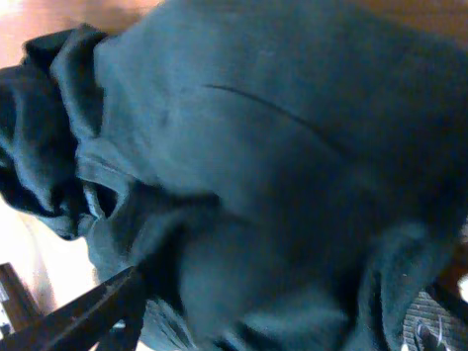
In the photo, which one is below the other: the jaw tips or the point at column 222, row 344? the point at column 222, row 344
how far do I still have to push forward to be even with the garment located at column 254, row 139 about 0.6 inches
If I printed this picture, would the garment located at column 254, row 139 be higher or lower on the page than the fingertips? higher
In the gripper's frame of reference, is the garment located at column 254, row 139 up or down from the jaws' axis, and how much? 1.7 inches up
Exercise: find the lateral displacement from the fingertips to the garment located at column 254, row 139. 0.2 inches left
